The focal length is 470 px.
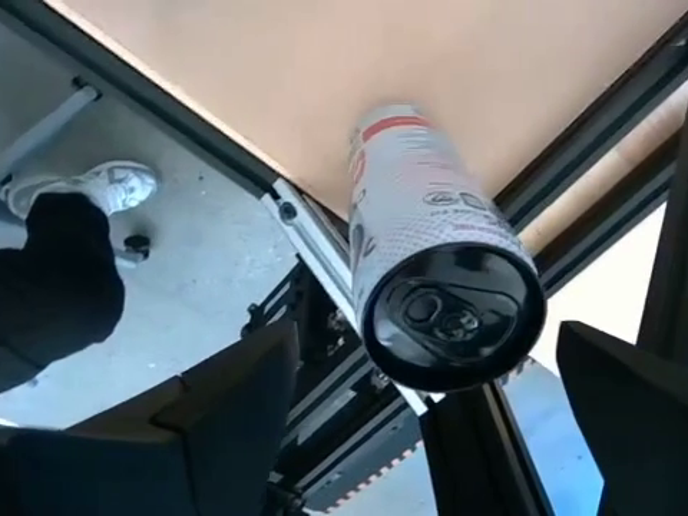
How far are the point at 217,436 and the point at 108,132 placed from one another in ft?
3.028

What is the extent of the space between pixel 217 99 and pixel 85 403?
126.8cm

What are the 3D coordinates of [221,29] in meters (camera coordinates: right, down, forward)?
(-0.055, -0.104, 0.218)

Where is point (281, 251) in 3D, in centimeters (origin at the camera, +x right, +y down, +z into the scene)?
(-12.9, -1.4, 100.7)

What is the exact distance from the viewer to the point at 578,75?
21.9cm

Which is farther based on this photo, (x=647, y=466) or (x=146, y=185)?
(x=146, y=185)

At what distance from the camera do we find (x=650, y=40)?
0.208 metres

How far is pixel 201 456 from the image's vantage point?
64mm

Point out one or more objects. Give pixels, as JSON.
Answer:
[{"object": "white beverage can", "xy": [423, 187]}]

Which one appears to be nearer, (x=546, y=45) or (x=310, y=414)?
(x=546, y=45)

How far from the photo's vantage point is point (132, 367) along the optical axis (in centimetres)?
118.5

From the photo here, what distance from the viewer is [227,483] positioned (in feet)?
0.237

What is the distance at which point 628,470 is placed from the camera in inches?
3.01

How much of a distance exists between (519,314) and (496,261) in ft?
0.060

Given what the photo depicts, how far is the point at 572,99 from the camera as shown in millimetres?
224

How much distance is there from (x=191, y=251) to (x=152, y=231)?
0.083 metres

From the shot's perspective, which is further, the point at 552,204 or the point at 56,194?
the point at 56,194

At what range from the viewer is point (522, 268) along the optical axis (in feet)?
0.417
